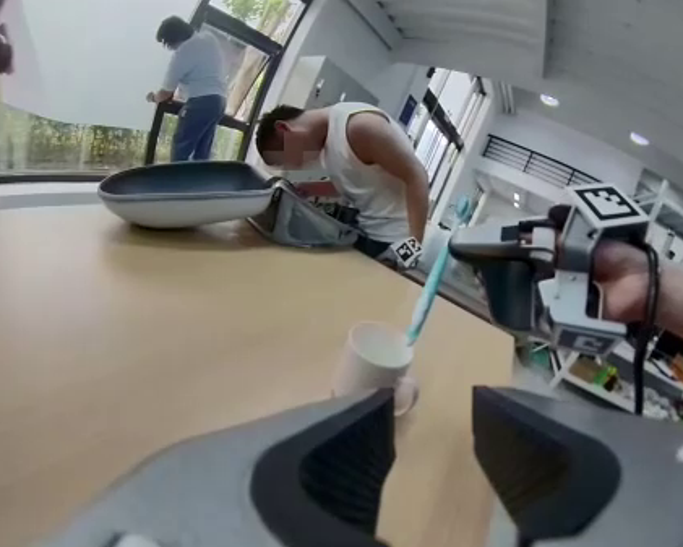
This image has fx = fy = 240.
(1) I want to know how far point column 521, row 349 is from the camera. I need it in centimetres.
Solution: Approximately 176.4 cm
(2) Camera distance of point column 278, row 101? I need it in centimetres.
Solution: Approximately 208.5 cm
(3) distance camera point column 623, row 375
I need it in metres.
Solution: Approximately 1.155 m
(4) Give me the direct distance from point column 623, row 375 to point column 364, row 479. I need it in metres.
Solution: Approximately 2.826 m
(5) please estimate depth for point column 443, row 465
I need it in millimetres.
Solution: Approximately 232 mm
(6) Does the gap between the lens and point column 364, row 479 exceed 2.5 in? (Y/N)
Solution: Y
